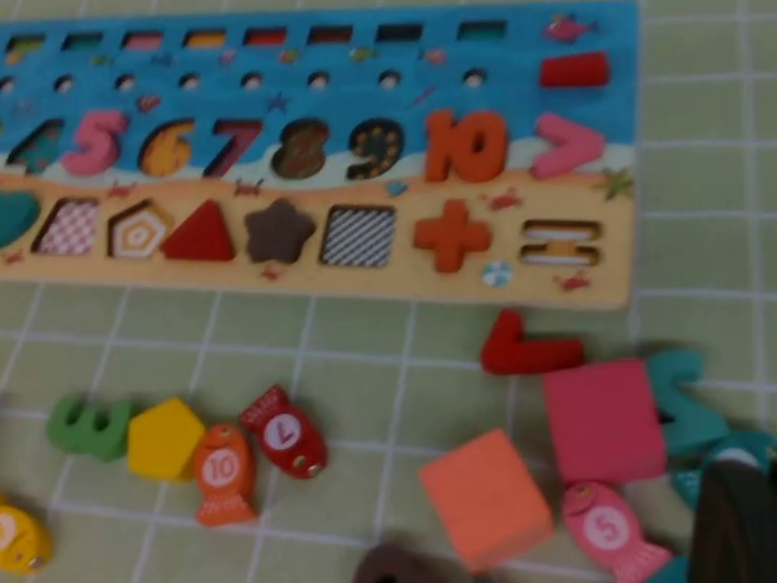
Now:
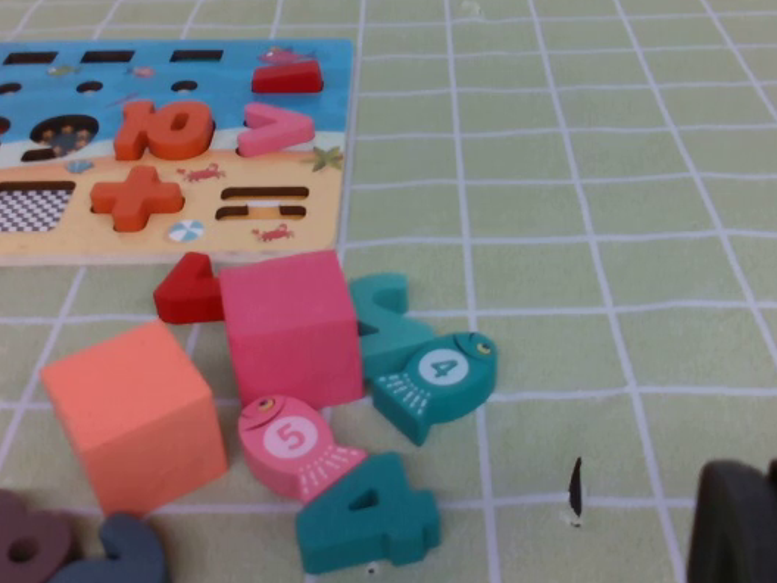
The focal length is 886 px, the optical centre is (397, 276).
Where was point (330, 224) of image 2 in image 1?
[624, 275]
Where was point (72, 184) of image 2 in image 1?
[394, 209]
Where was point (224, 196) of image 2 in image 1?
[525, 229]
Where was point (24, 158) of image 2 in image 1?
[348, 174]
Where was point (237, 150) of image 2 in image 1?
[532, 171]
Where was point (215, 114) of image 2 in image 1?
[508, 122]
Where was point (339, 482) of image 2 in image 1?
[648, 577]
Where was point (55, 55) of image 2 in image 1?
[350, 30]
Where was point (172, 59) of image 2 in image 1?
[459, 35]
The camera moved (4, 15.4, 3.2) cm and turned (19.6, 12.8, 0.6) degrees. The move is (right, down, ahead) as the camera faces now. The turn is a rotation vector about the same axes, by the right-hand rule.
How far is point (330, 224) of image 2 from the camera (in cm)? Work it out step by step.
Match in image 1: (624, 275)
Lens distortion: small
With the camera's turn undone = (624, 275) rotated by (-19.6, -12.8, -0.6) degrees = (428, 585)
Parallax in y = 585 - 224 = 361 px
Pixels from centre = 585 - 276 = 309 px
Depth = (focal length * move down - pixels from centre * move ahead) / parallax = (886 * 15.4 - 309 * 3.2) / 361 = (13644.4 - 988.8) / 361 = 12655.6 / 361 = 35.1 cm
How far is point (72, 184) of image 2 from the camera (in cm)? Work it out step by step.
Match in image 1: (394, 209)
Lens distortion: small
With the camera's turn undone = (394, 209) rotated by (-19.6, -12.8, -0.6) degrees = (188, 523)
Parallax in y = 523 - 184 = 339 px
Pixels from centre = 523 - 276 = 247 px
Depth = (focal length * move down - pixels from centre * move ahead) / parallax = (886 * 15.4 - 247 * 3.2) / 339 = (13644.4 - 790.4) / 339 = 12854 / 339 = 37.9 cm
